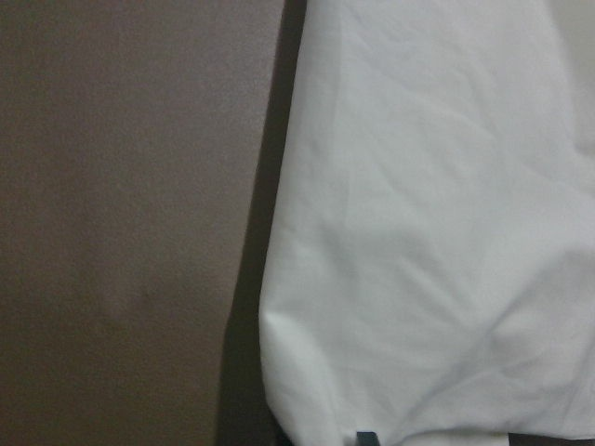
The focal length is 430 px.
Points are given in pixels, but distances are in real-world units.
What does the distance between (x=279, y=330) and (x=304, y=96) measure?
0.283 ft

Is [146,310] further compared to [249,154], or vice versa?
[249,154]

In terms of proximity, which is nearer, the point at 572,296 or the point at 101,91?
the point at 101,91

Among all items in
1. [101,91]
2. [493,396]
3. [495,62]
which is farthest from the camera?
[495,62]

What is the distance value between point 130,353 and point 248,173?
0.07 m

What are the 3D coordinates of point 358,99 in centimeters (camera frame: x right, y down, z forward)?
(2.4, -5.0, 17.1)

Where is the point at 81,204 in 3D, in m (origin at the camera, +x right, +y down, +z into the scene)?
(-0.064, -0.006, 0.128)

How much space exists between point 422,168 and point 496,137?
0.07 meters

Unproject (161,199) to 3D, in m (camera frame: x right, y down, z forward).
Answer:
(-0.044, -0.009, 0.140)

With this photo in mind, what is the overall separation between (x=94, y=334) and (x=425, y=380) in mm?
130

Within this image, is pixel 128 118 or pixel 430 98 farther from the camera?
pixel 430 98

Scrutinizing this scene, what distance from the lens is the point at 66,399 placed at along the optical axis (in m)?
0.12

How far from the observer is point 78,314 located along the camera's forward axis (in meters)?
0.12

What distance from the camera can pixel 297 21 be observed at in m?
0.18

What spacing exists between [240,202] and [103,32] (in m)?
0.07

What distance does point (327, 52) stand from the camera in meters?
0.17

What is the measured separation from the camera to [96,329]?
127mm

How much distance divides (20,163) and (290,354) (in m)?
0.10

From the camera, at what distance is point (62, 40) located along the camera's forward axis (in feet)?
0.42

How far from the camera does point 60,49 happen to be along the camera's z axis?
128 mm

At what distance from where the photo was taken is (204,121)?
15.1cm

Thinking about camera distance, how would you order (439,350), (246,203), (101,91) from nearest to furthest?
(101,91) < (246,203) < (439,350)

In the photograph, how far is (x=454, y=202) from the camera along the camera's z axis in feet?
0.64
